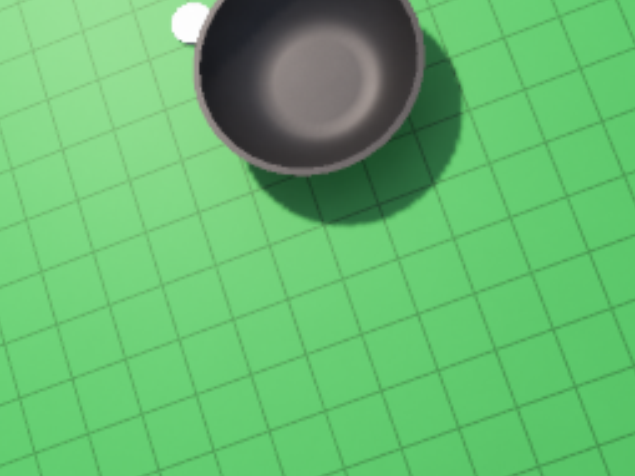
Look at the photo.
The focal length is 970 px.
What's the z-distance of pixel 190,434 from the camera? 41.7 cm.
Give me the depth of the bowl @ 307,63. 43.7 cm.
I'm trying to tell which is farther from the camera, the coin @ 188,23 or pixel 521,444. The coin @ 188,23.
For this image, determine the depth of pixel 197,203. 43.8 cm.
